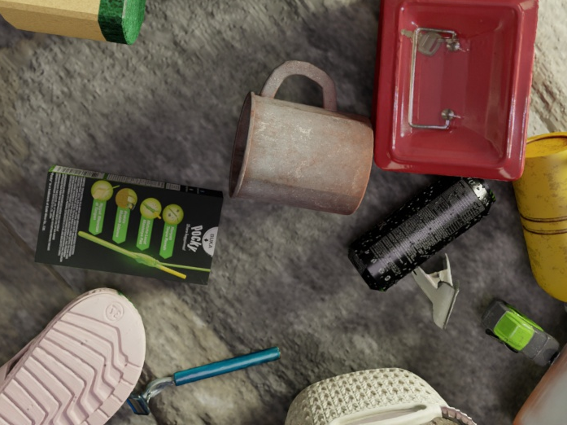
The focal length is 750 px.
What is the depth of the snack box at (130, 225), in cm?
64.9
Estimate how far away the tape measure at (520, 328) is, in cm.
70.2
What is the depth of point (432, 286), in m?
0.67
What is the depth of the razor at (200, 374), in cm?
68.6
